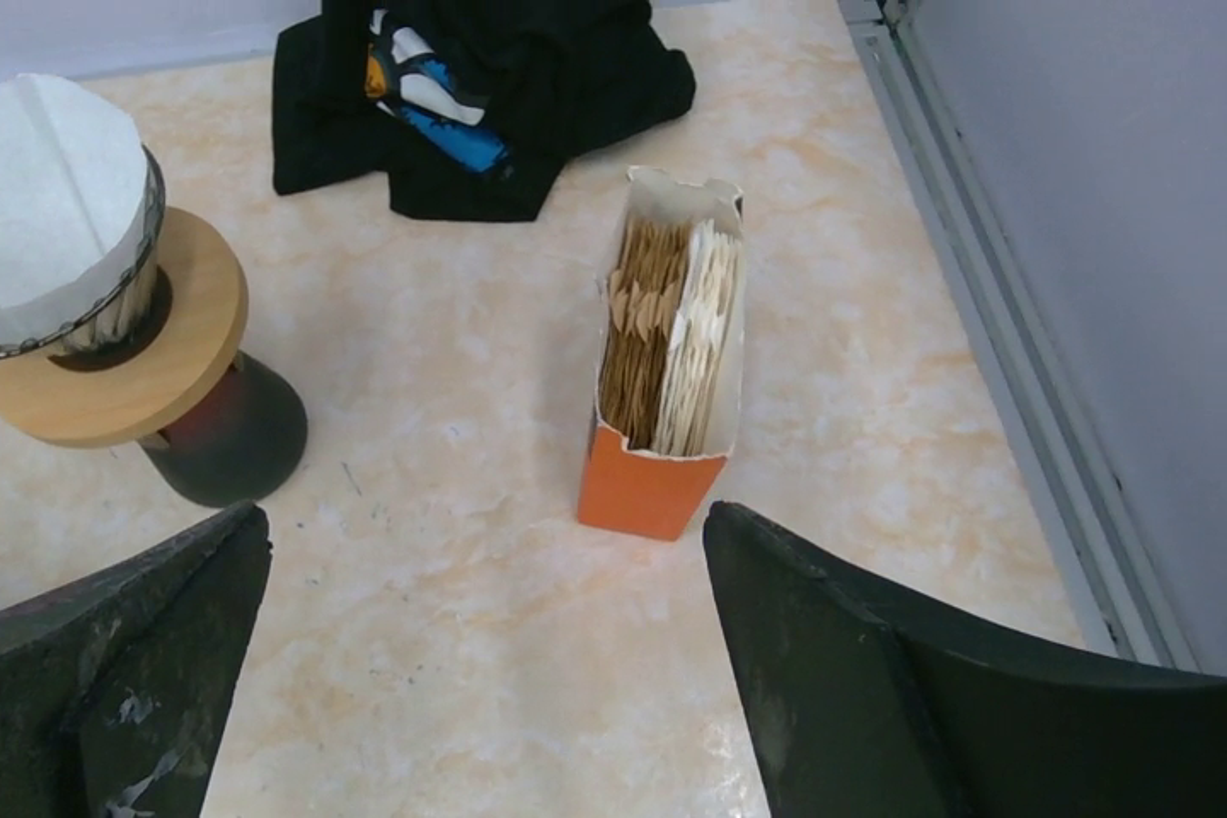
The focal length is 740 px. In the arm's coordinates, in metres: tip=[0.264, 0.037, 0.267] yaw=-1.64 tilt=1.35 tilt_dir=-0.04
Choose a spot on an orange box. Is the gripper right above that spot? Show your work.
Orange box: pixel (643, 486)
Spot straight below the gripper: (546, 685)
Gap right in the image ≈ 0.048 m
Gap up in the image ≈ 0.072 m
Image right, in the arm's axes = (cos(yaw), sin(yaw)) = (cos(-1.64), sin(-1.64)) = (-0.069, -0.998)
Image up, in the arm's axes = (-sin(yaw), cos(yaw)) = (0.998, -0.069)
Move = gap right × image right + gap up × image up = 0.048 × (-0.069, -0.998) + 0.072 × (0.998, -0.069) = (0.069, -0.053) m
New position = tip + move = (0.264, 0.037) + (0.069, -0.053) = (0.333, -0.016) m
Length of the move = √(0.069² + (-0.053)²) = 0.087 m
Lined up (within 0.02 m)? 0.087 ≥ 0.02, so no
